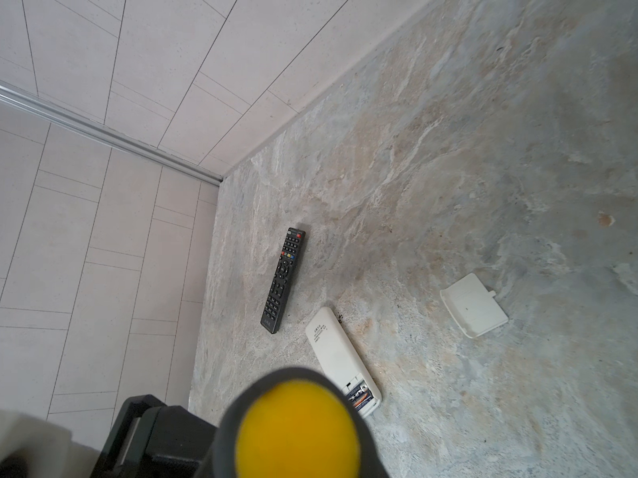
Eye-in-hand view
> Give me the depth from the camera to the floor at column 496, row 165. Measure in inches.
11.5
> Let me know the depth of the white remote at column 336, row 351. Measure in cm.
34.5
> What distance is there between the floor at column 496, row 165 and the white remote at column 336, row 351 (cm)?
25.7
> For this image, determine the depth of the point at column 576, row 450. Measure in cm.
20.6
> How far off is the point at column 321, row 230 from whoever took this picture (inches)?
17.6
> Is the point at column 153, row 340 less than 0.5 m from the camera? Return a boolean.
false
